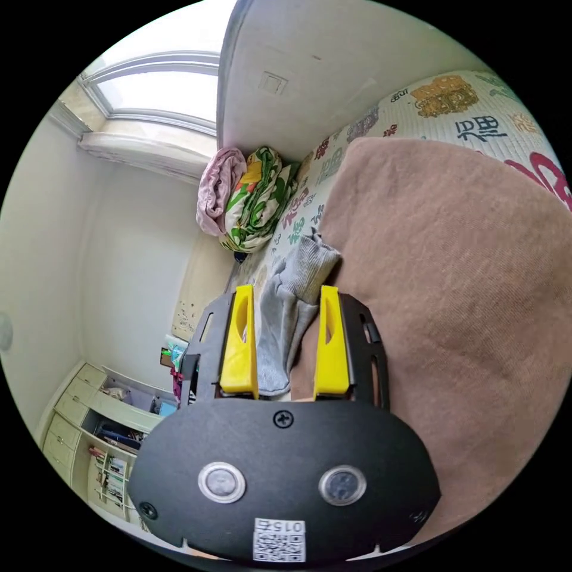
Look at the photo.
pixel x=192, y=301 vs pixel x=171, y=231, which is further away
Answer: pixel x=192, y=301
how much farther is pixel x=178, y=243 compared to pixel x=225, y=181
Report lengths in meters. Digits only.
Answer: 1.14
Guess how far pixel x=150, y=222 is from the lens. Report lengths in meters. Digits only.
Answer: 2.07
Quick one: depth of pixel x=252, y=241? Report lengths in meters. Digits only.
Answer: 1.31
